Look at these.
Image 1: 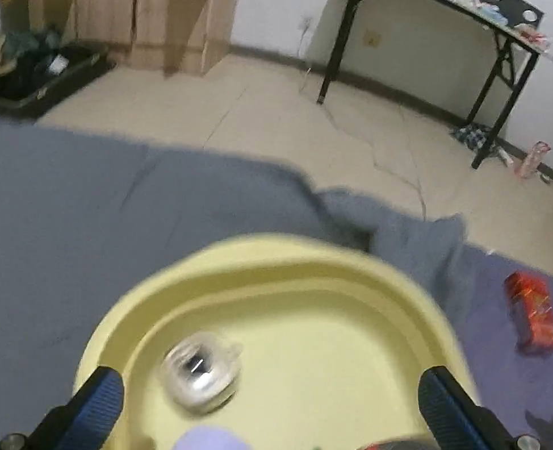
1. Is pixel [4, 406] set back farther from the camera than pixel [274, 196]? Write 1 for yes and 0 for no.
0
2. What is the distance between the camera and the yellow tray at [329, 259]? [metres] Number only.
0.248
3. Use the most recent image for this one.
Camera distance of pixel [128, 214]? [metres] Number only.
0.282
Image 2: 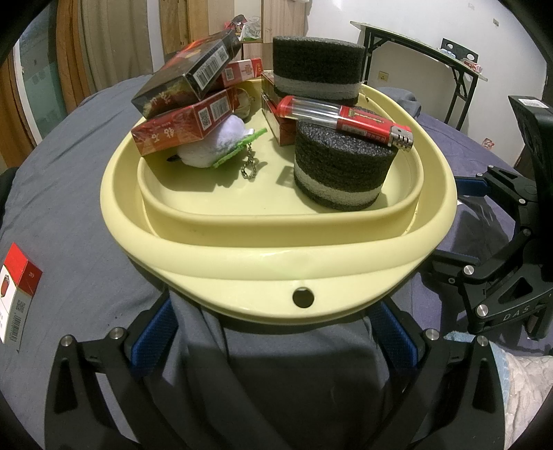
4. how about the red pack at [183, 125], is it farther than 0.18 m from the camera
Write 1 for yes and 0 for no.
0
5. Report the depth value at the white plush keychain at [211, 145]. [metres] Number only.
0.131
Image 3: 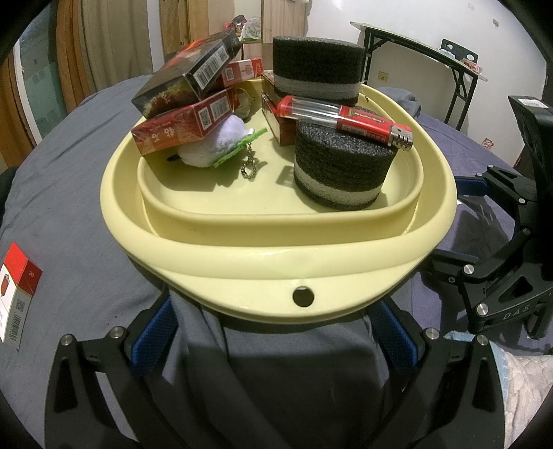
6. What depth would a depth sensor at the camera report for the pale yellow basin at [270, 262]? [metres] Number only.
0.072
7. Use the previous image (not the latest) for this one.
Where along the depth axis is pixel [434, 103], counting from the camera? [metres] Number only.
1.204
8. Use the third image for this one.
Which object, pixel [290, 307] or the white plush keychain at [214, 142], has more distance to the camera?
white plush keychain at [214, 142]
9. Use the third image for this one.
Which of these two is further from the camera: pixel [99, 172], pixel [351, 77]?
pixel [99, 172]
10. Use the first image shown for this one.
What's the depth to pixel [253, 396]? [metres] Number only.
0.208
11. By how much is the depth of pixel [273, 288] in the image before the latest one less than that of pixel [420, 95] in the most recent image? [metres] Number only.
1.154
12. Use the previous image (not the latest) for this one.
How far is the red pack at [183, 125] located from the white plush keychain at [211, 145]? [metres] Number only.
0.026
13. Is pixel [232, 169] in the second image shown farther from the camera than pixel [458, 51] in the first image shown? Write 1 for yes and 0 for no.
0
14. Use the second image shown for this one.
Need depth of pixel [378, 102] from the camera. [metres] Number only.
0.176
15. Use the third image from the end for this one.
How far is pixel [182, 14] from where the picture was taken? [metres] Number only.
1.273
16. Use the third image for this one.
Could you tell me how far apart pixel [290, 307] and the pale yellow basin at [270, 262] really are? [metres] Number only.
0.017
